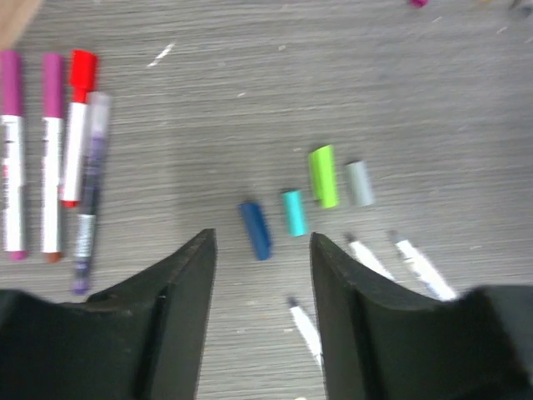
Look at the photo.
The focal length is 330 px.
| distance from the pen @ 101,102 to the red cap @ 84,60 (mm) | 27 |
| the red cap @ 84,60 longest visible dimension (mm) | 33 |
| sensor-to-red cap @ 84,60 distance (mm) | 212 |
